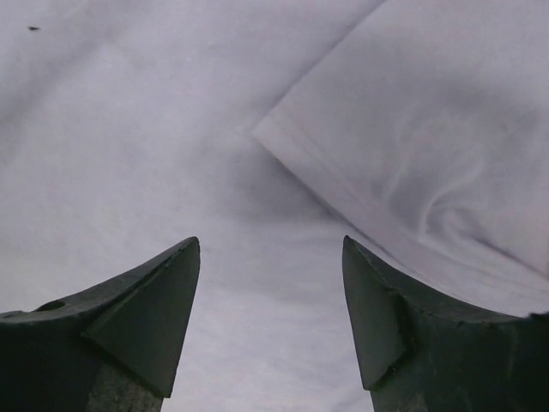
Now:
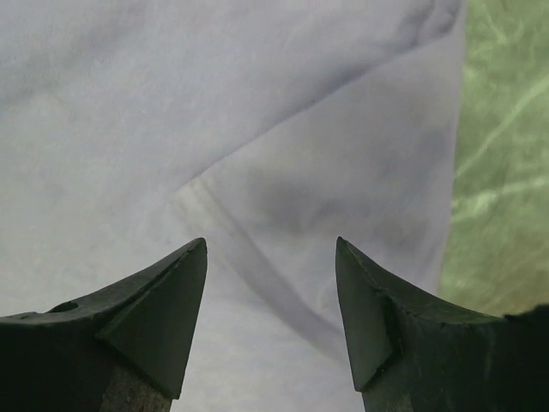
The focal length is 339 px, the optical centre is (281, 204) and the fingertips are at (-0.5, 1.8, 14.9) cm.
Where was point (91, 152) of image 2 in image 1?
[162, 100]
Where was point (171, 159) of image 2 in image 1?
[246, 92]
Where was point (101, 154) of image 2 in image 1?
[172, 101]
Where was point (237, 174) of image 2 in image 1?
[319, 95]
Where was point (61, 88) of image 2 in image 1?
[122, 34]
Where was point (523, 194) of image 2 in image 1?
out of view
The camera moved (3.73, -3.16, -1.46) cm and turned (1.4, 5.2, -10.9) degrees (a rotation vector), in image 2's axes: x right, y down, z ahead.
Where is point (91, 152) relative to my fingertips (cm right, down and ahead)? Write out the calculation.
Match in image 1: (162, 100)
Lens distortion: small
With the camera's turn undone = (162, 100) rotated by (-1.4, -5.2, 10.9) degrees = (150, 82)
Shift in y = 82 − 152 = -70 px
Pixels from centre = 82 − 204 = -122 px
Depth = (focal length × move down − pixels from centre × move ahead) ÷ shift = (339 × (-3.16) − (-122) × (-1.46)) ÷ (-70) = (-1071.24 − 178.12) ÷ (-70) = -1249.36 ÷ (-70) = 17.8 cm
Right of the camera ≈ -10.1 cm
Down from the camera ≈ -2.8 cm
Offset = (right, down, depth) − fingertips = (-10.1, -2.8, 17.8) − (-0.5, 1.8, 14.9) = (-9.6, -4.6, 2.9) cm
Would closing now pinch that exact spot? no
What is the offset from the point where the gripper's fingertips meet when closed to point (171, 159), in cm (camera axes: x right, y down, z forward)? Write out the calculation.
Match in image 1: (246, 92)
Lens distortion: small
With the camera's turn undone = (246, 92) rotated by (-1.4, -5.2, 10.9) degrees = (236, 92)
Shift in y = 92 − 159 = -67 px
Pixels from centre = 92 − 204 = -112 px
Depth = (focal length × move down − pixels from centre × move ahead) ÷ shift = (339 × (-3.16) − (-112) × (-1.46)) ÷ (-67) = (-1071.24 − 163.52) ÷ (-67) = -1234.76 ÷ (-67) = 18.4 cm
Right of the camera = (x − centre x) × depth ÷ focal length = (171 − 281) × 18.4 ÷ 339 = -6.0 cm
Down from the camera = (y − centre y) × depth ÷ focal length = (159 − 204) × 18.4 ÷ 339 = -2.4 cm
Offset = (right, down, depth) − fingertips = (-6.0, -2.4, 18.4) − (-0.5, 1.8, 14.9) = (-5.5, -4.2, 3.5) cm
Would closing now pinch that exact spot? no
